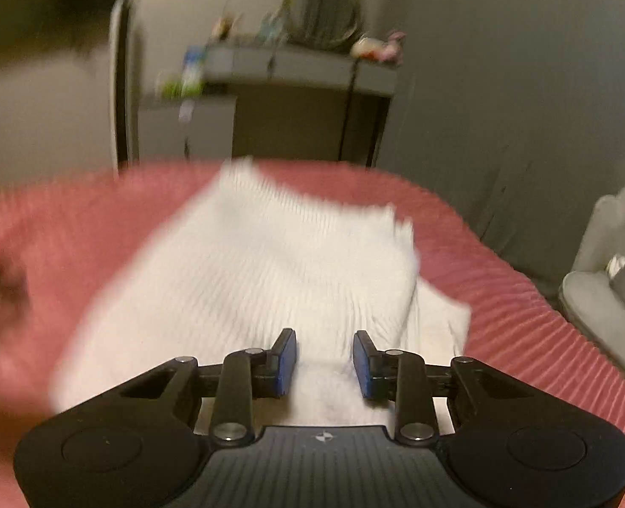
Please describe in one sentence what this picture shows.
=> A black two-fingered gripper is positioned before a white ribbed garment on a bed with a reddish-pink cover, with a dressing table and mirror blurred in the background and part of a pale chair at the right.
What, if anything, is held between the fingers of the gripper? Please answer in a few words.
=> Nothing appears to be held.
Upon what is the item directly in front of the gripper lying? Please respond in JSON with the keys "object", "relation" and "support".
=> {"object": "white ribbed garment", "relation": "on", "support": "bed with a reddish-pink cover"}
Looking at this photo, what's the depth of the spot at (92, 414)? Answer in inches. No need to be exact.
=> 2
